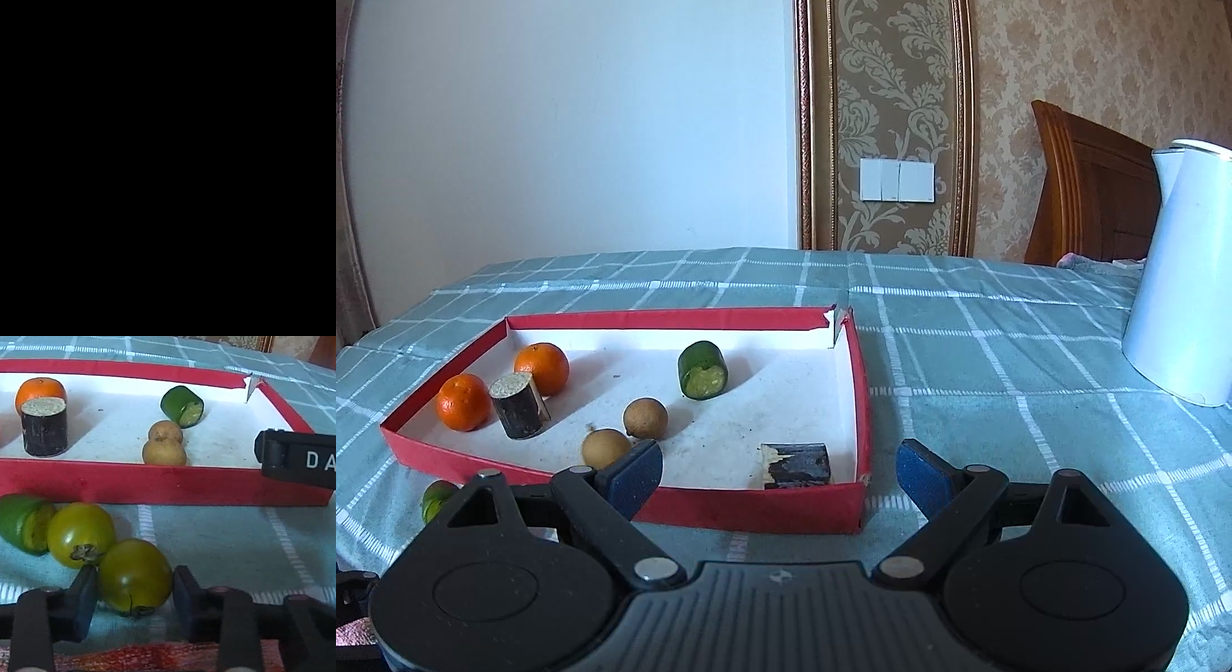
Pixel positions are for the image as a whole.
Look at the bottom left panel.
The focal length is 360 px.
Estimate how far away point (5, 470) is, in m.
0.198
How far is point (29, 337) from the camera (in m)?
0.549
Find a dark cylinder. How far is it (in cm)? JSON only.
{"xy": [46, 425], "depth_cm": 24.2}
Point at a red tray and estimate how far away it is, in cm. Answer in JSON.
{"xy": [98, 483], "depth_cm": 21.2}
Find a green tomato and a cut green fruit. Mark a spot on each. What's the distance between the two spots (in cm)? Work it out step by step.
Green tomato: at (135, 575), depth ≈ 14.9 cm
Cut green fruit: at (21, 522), depth ≈ 16.9 cm
Difference across the image ≈ 5.9 cm
Depth difference = 16.9 - 14.9 = 2.0 cm
Straight-line distance = sqrt(difference across the image^2 + depth difference^2) = sqrt(5.9^2 + 2.0^2) = 6.2 cm
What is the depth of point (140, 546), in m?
0.159
